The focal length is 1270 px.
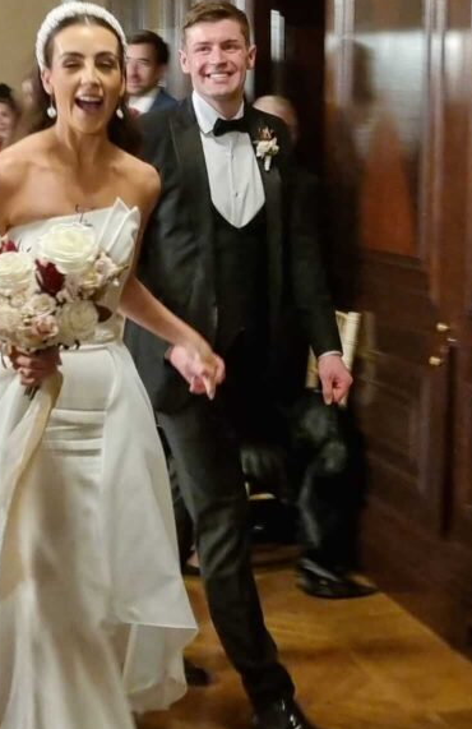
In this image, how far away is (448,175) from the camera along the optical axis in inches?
137

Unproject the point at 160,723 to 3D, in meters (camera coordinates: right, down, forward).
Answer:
(-0.18, 0.86, 3.01)

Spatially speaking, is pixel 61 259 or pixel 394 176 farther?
pixel 394 176

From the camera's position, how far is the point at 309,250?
10.7ft

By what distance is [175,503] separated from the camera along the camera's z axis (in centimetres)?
345

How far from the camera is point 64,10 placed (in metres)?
2.49

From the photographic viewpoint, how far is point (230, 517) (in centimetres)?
289

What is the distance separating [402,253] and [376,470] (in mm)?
715

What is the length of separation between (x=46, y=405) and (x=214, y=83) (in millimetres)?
1146

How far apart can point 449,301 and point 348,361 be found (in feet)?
1.87

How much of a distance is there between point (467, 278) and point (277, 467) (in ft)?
3.49

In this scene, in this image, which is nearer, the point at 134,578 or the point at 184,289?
the point at 134,578

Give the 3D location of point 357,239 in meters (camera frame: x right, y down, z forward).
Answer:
(0.39, -0.40, 4.06)

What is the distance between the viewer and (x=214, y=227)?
316 centimetres

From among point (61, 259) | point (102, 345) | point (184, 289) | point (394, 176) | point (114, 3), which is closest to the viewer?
point (61, 259)

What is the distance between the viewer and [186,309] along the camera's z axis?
120 inches

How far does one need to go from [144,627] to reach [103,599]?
1.59ft

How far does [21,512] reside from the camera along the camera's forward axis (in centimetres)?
235

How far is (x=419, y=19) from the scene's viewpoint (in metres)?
3.60

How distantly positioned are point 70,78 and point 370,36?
5.63ft

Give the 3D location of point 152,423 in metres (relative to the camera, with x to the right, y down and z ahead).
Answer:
(-0.17, 0.12, 2.59)

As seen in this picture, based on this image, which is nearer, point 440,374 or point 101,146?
point 101,146

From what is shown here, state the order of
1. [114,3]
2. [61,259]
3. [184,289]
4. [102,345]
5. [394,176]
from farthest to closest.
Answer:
[114,3]
[394,176]
[184,289]
[102,345]
[61,259]
